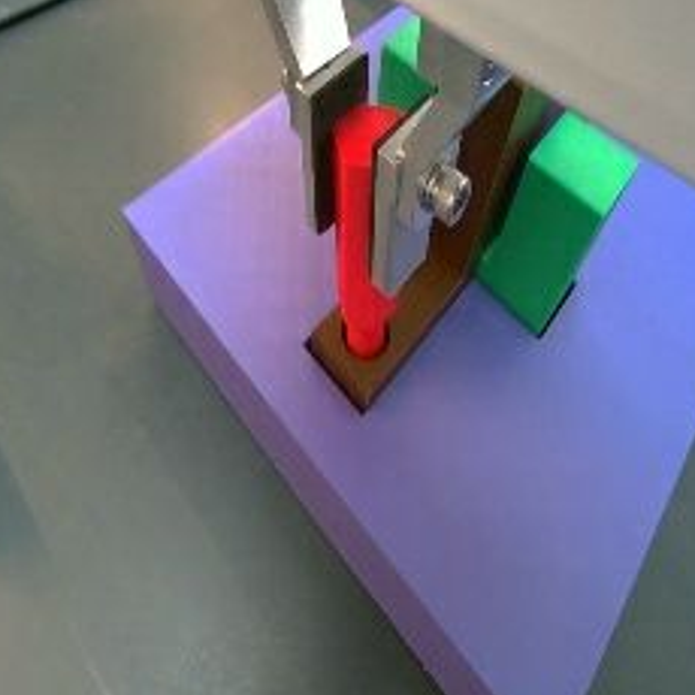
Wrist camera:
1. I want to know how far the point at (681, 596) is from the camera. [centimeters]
21.7 centimeters.
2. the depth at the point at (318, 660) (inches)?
7.7 inches.
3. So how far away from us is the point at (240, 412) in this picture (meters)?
0.225 meters.
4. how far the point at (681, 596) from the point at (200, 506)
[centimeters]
22.1 centimeters.
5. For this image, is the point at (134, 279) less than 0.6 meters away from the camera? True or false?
True.
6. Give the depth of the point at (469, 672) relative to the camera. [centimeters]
15.5 centimeters.
